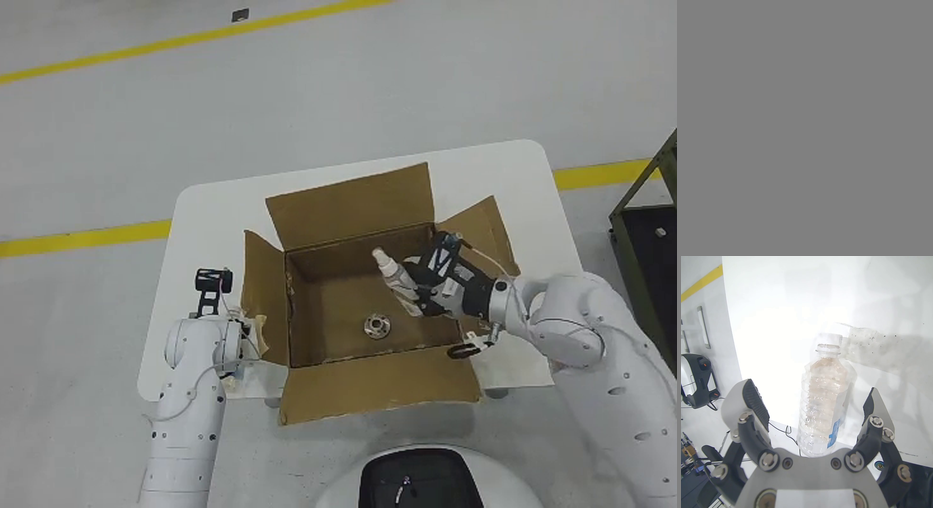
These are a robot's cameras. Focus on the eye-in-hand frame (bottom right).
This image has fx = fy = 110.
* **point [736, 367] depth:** 1293 mm
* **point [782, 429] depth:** 1275 mm
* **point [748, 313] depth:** 220 mm
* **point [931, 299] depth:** 103 mm
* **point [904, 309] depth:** 118 mm
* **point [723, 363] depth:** 1366 mm
